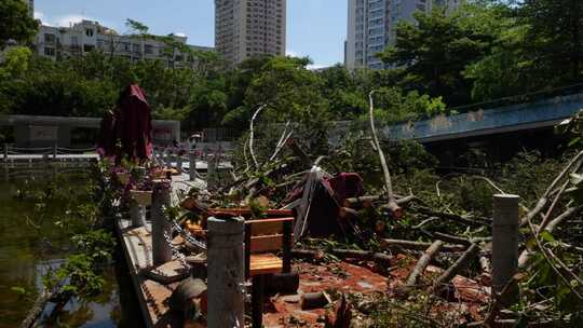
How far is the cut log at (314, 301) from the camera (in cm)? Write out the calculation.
Opposite edges: (300, 302), (331, 298)
True size ≈ 30.1 cm
Size in pixels = sqrt((331 - 300)^2 + (302 - 298)^2) = 31 px
Focal length ≈ 560 px
Distance from the camera = focal length * true size / size in pixels = 560 * 30.1 / 31 = 543.7 cm
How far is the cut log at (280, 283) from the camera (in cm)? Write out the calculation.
Opposite edges: (264, 284), (299, 283)
True size ≈ 35.1 cm
Size in pixels = sqrt((299 - 264)^2 + (284 - 283)^2) = 35 px
Distance from the camera = focal length * true size / size in pixels = 560 * 35.1 / 35 = 561.6 cm
